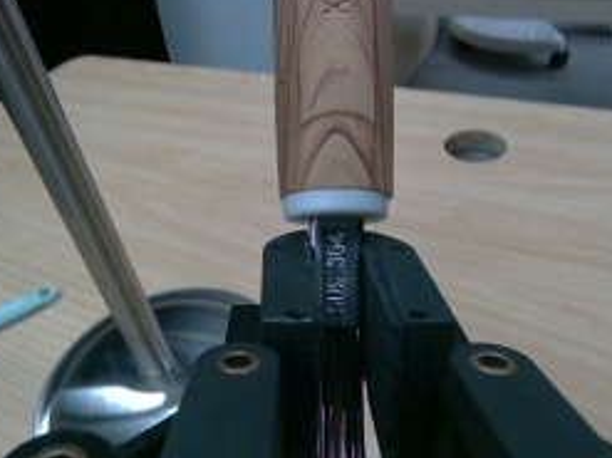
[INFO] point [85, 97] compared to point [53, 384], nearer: Point [53, 384].
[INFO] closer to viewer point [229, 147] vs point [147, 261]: Point [147, 261].
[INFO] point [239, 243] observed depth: 38.6 cm.
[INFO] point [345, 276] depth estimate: 9.9 cm.
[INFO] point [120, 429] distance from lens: 27.3 cm.
